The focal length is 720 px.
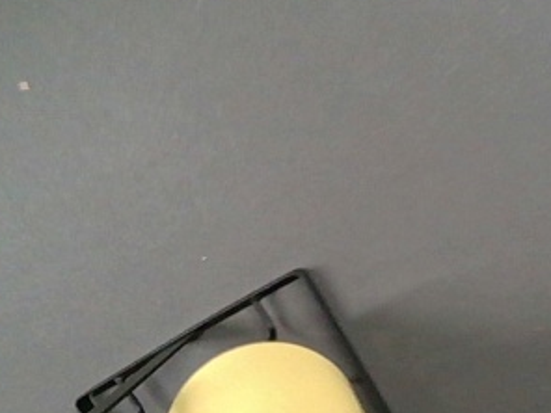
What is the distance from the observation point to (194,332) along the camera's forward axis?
354 millimetres

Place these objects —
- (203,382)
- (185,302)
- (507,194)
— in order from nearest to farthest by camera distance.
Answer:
(203,382) < (507,194) < (185,302)

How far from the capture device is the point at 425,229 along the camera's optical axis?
332 millimetres

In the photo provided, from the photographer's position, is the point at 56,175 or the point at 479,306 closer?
the point at 479,306

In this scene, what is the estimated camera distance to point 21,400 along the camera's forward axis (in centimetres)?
37.6

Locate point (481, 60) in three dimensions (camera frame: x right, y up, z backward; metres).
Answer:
(0.092, 0.065, -0.322)

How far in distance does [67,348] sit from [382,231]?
0.545 ft

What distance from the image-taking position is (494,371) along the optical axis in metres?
0.33

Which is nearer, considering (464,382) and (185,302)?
(464,382)

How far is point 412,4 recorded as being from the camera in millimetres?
326

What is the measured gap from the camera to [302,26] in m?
0.34

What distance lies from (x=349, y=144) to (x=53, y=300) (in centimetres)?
16.3

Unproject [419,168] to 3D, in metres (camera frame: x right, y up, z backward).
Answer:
(0.067, 0.018, -0.331)

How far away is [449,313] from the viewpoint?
333 millimetres

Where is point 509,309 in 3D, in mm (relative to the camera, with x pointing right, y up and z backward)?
(110, -48, -327)

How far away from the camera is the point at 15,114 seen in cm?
36.5

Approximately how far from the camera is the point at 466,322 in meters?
0.33

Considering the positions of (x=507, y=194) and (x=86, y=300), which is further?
(x=86, y=300)

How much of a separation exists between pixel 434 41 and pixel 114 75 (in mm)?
147

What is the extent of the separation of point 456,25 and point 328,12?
0.06 metres

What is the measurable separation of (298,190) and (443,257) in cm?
7.5

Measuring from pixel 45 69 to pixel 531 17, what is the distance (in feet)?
0.73

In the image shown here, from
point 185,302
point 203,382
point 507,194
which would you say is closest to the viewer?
point 203,382
